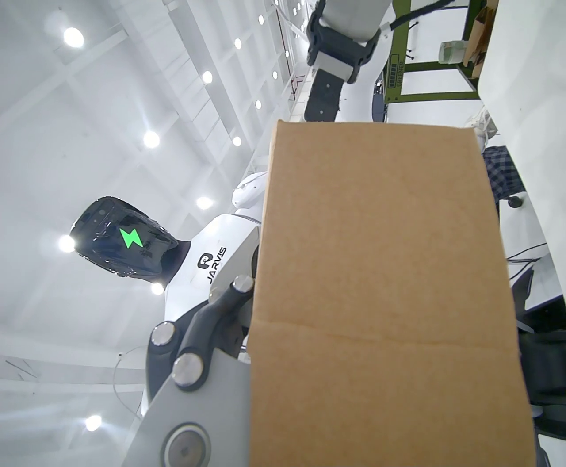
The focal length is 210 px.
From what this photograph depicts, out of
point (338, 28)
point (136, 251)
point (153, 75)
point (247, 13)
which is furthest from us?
point (247, 13)

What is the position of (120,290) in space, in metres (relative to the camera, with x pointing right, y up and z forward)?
(-2.685, -1.112, 3.483)

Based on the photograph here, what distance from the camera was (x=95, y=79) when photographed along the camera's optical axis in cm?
296.9

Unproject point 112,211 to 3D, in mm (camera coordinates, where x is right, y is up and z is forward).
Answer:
(-370, 31, 456)

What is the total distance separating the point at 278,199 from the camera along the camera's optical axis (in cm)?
6.9

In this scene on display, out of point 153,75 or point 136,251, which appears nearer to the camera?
point 136,251

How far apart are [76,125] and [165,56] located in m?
1.890

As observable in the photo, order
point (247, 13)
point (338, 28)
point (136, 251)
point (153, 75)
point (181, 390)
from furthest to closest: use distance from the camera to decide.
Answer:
1. point (247, 13)
2. point (153, 75)
3. point (136, 251)
4. point (338, 28)
5. point (181, 390)

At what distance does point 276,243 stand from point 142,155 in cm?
443.6

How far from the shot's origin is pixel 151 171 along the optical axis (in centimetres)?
372.1

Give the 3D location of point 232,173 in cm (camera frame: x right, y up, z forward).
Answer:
(-112.2, 125.7, 513.4)

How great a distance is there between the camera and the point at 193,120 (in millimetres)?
4084

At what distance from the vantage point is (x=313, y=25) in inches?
5.05

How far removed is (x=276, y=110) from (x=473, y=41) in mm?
6288

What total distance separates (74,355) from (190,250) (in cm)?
442.8

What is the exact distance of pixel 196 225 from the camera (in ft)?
14.717

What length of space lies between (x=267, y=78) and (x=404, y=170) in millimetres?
6787

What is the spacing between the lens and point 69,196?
9.433ft

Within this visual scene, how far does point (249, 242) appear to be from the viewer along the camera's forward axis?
105 millimetres

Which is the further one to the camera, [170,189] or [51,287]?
[170,189]

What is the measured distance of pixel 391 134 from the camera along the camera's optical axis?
7.5 centimetres

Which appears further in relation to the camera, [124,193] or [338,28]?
[124,193]

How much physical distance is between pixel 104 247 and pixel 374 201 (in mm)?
554
